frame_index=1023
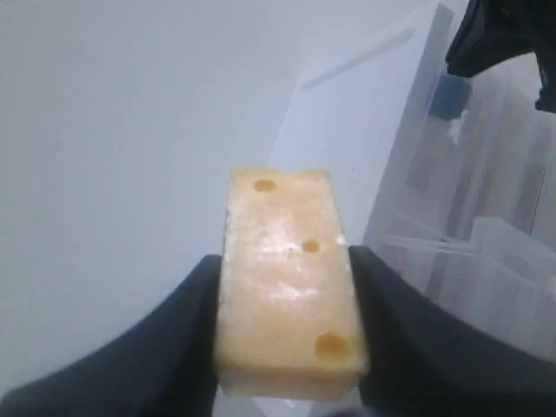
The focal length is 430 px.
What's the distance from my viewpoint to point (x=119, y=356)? Point (x=119, y=356) sits about 6.8 cm away.
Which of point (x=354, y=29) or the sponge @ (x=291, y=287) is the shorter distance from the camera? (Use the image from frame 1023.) Should be the sponge @ (x=291, y=287).
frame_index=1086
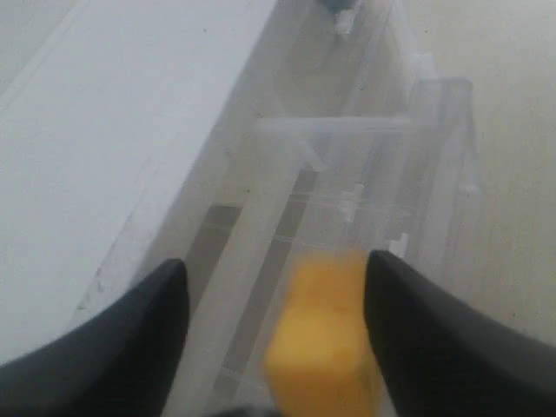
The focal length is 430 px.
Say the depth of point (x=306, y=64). Close to 24.3 cm.
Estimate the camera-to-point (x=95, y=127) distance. 23.7 cm, roughly.
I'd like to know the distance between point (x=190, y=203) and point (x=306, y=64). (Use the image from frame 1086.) The distance is about 12.1 cm.
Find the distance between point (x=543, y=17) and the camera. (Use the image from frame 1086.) Depth: 42.1 cm.
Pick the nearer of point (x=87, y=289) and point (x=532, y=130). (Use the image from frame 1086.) The closer one is point (x=87, y=289).
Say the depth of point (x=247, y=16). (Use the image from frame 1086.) That's 21.7 cm.
